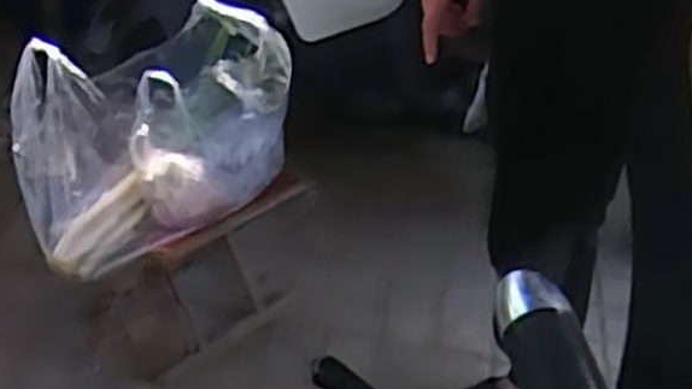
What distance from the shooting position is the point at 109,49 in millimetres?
1990

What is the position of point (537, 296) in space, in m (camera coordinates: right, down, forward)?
(0.093, 0.050, 0.490)

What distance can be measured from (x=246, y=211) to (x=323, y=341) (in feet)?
1.022

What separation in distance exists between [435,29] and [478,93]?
0.496 m

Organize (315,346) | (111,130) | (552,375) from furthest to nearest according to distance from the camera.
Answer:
(315,346)
(111,130)
(552,375)

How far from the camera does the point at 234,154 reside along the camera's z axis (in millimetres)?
1523

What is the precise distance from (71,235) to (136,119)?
207 mm

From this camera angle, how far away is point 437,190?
2.062m

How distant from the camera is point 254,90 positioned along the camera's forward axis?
1.491 metres

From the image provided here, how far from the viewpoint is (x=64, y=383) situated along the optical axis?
1.595 meters

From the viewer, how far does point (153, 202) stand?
146.8cm

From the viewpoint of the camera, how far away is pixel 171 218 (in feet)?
4.853

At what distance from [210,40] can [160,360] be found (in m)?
0.533

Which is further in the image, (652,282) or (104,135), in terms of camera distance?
(652,282)

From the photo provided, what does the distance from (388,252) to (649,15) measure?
0.645 metres

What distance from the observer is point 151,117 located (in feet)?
4.691

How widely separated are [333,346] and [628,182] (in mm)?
567

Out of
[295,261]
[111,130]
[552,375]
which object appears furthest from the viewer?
[295,261]

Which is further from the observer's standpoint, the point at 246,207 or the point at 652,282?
the point at 652,282

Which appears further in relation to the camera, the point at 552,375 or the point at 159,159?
the point at 159,159

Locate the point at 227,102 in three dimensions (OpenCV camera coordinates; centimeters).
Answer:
(-18.5, -14.3, 149.0)

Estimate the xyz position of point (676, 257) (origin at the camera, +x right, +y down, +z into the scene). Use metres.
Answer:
(0.538, 0.101, 1.660)

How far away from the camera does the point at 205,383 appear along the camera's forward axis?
1660mm
